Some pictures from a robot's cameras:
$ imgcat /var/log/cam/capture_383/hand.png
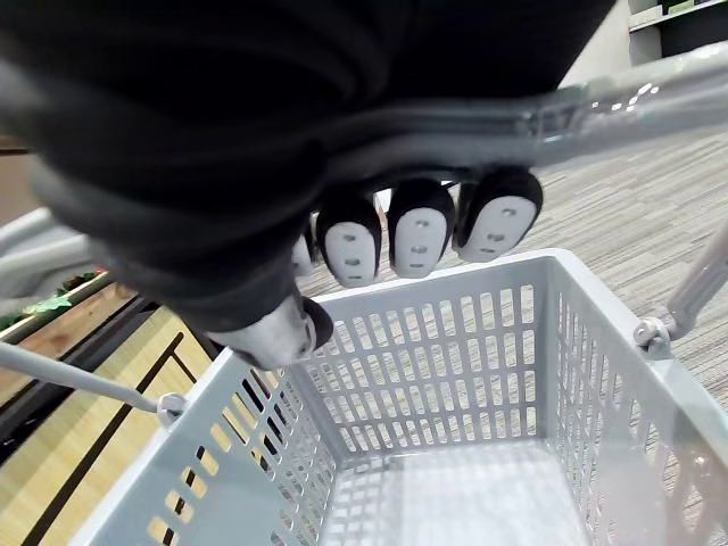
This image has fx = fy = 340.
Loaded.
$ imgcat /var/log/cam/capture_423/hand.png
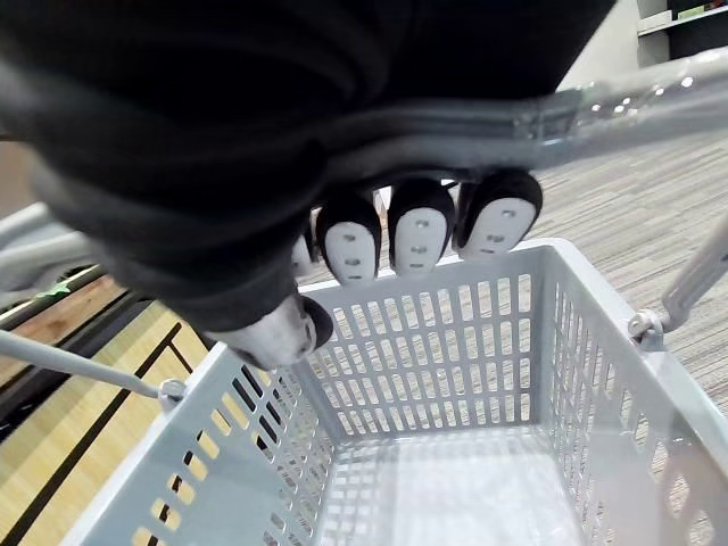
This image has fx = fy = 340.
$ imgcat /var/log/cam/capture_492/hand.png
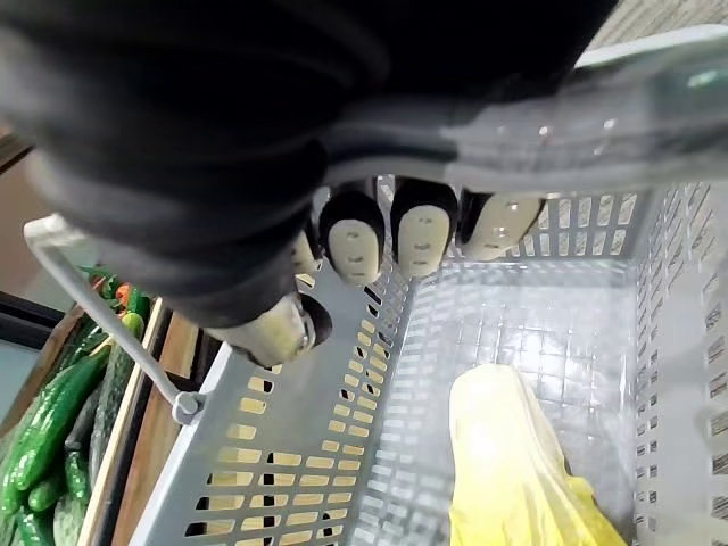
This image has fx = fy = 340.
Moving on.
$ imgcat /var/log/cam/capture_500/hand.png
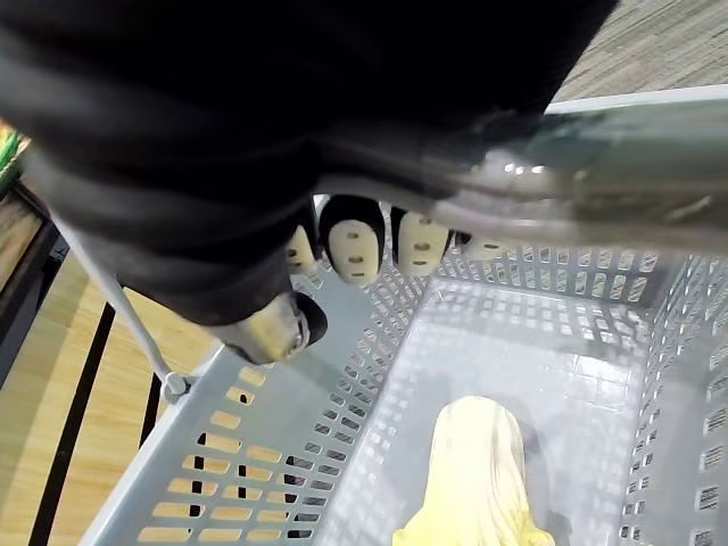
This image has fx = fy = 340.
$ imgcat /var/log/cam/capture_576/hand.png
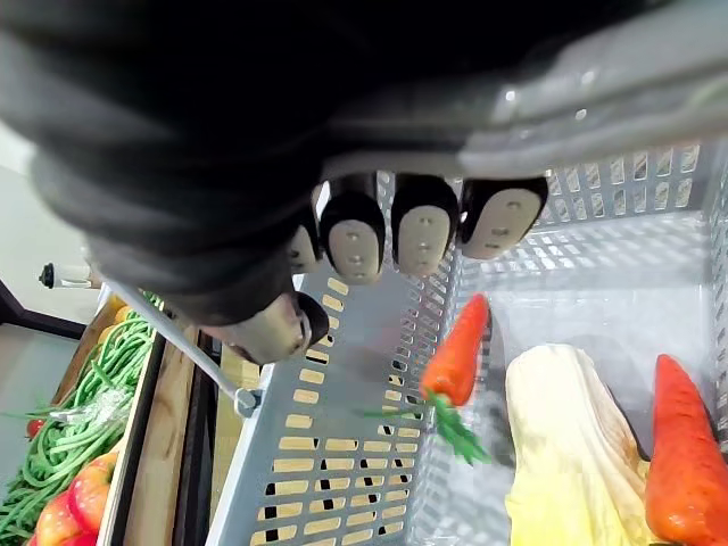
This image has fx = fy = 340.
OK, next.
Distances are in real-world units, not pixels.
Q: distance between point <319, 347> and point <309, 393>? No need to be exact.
0.03 meters

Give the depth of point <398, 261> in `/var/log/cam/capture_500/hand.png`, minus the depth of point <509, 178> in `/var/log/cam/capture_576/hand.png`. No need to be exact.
0.03 meters

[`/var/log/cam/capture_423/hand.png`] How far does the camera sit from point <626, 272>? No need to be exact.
0.87 meters

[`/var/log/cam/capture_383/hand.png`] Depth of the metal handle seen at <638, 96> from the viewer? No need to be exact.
0.07 meters

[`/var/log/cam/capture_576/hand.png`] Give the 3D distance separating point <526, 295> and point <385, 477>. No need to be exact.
0.19 meters

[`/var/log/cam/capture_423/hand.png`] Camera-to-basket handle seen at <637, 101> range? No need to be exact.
0.07 meters

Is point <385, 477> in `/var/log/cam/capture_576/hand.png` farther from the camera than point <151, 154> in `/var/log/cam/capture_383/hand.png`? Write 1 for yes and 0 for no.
1

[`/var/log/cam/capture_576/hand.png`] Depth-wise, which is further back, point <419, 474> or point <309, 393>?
point <419, 474>

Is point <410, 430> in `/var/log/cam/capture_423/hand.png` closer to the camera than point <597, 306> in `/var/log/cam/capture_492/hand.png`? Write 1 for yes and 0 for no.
0

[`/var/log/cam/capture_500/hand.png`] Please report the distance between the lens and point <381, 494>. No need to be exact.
0.28 meters

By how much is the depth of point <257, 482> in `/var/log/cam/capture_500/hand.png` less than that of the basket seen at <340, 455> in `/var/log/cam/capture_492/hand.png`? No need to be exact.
0.05 meters

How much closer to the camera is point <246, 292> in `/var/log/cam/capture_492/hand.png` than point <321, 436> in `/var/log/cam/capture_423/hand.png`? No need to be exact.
0.30 meters

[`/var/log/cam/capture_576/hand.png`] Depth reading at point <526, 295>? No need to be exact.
0.29 meters

